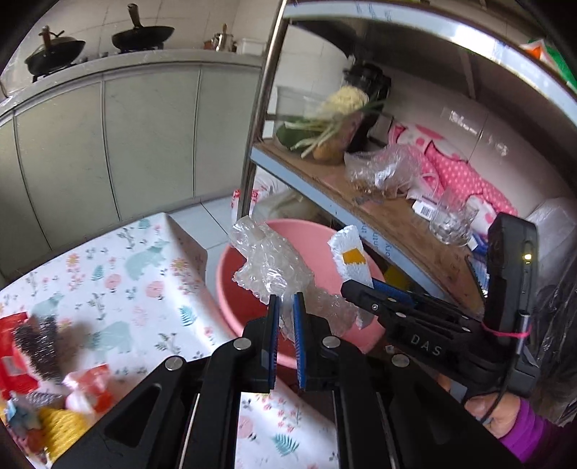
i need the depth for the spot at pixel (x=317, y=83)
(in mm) I'd say 719 mm.
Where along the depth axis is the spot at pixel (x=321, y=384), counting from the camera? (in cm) It's roughly 6.3 cm from the lens.
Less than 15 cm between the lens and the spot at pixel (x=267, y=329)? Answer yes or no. Yes
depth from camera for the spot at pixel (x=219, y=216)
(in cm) I'd estimate 107.7 cm.
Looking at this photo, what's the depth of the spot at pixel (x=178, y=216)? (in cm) The spot at pixel (x=178, y=216) sits about 101.3 cm away.
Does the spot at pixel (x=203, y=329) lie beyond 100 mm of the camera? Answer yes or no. Yes
